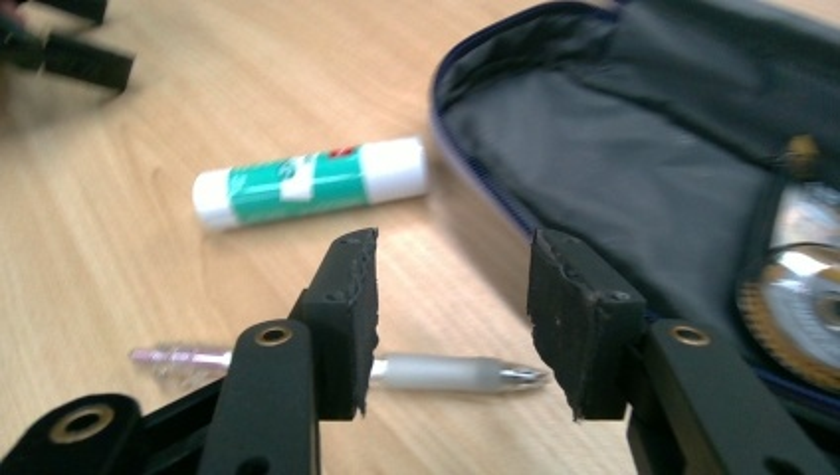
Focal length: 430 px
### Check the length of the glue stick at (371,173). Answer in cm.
9.6

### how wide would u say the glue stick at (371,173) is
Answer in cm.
2.5

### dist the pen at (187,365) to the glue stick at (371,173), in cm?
10.1

